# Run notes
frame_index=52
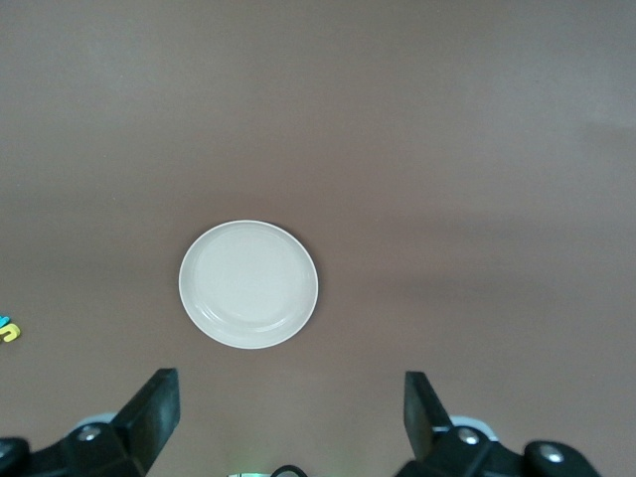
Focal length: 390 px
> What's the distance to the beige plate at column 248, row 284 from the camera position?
22.5in
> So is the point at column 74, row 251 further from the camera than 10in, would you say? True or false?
true
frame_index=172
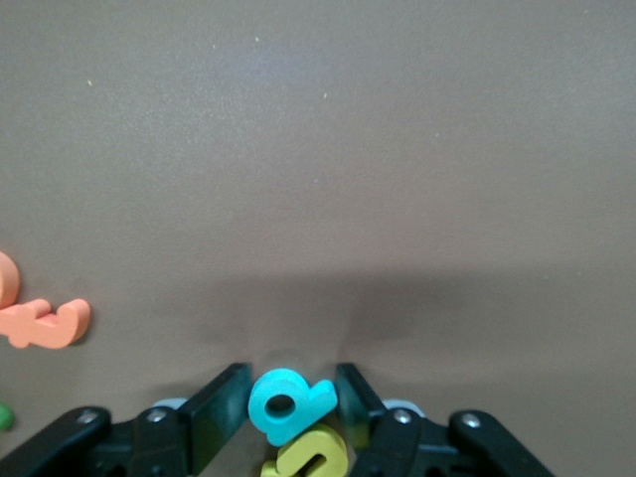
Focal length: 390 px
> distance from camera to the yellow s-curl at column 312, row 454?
5.7in
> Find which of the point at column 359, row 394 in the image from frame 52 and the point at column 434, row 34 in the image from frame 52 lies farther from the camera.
the point at column 359, row 394 in the image from frame 52
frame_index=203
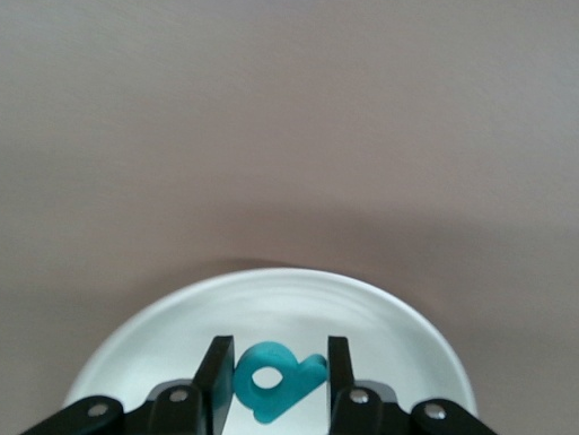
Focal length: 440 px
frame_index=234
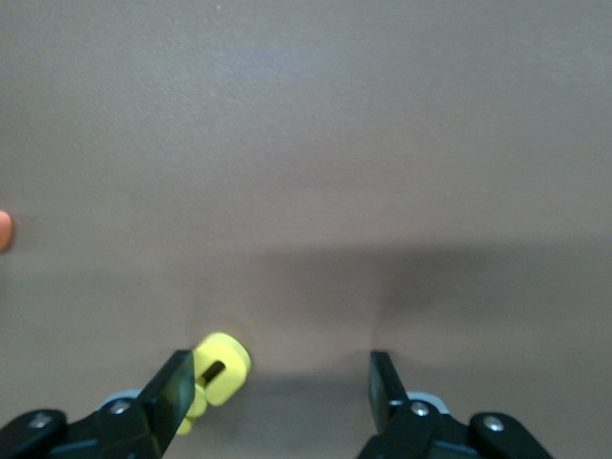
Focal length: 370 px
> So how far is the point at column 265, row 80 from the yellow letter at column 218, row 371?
4.5in
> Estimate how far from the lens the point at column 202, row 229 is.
5.8in
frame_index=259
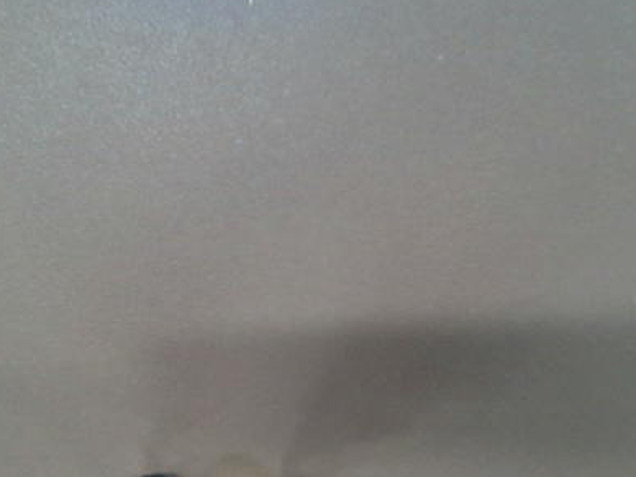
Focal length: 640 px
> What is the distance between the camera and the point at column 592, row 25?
5.7in
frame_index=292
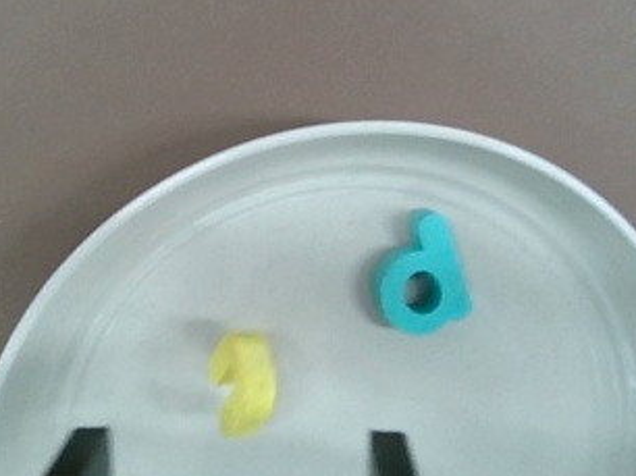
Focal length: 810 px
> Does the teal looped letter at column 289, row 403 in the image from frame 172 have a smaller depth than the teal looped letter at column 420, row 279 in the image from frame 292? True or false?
true
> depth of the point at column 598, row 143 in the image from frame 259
5.7in
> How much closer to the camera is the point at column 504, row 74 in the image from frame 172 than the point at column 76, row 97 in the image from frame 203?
2.0in
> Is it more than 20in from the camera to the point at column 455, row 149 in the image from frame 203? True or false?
false
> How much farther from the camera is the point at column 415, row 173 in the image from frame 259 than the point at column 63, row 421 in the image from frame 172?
1.7in
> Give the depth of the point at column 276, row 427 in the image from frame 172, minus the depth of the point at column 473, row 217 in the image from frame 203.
-2.8in
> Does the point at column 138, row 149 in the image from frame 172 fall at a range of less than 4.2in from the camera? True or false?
false
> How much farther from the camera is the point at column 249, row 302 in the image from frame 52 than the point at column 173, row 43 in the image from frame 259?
17.1in
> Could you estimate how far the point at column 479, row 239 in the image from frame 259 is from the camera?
5.8in
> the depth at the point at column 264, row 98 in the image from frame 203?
7.7in
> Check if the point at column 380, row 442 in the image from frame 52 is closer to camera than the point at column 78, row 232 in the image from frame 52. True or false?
false
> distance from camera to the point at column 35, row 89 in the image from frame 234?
5.7in
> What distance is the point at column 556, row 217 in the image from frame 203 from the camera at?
8.5in
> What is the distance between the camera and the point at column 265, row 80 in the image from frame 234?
5.4in
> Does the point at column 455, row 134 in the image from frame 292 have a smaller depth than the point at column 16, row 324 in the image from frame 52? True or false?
true
